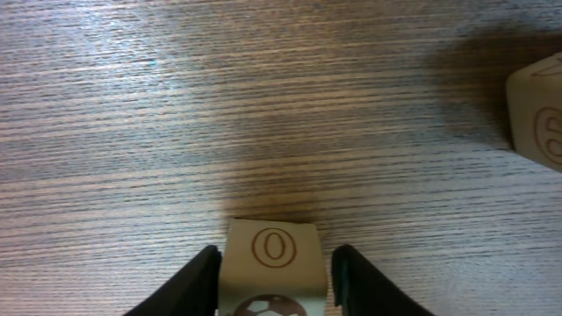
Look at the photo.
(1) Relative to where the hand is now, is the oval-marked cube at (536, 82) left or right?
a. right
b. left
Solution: a
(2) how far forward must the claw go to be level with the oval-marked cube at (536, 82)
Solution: 0.9 cm
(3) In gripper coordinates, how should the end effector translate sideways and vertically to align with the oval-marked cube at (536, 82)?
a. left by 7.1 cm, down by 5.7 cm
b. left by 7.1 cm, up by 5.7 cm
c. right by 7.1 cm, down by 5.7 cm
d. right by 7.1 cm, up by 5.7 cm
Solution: d
